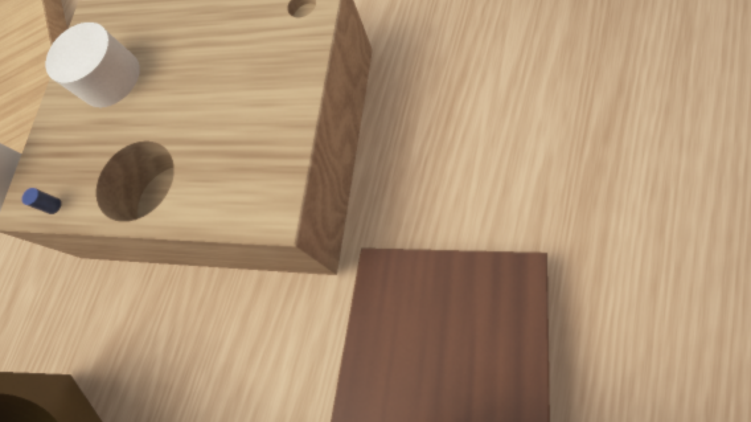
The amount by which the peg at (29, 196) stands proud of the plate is 8 mm.
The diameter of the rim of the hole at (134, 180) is 29 mm.
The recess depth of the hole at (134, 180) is 19 mm.
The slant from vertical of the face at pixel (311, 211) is 0°.
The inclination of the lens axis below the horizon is 63°.
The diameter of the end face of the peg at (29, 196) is 6 mm.
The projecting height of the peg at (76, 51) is 14 mm.
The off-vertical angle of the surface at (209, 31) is 90°.
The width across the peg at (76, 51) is 24 mm.
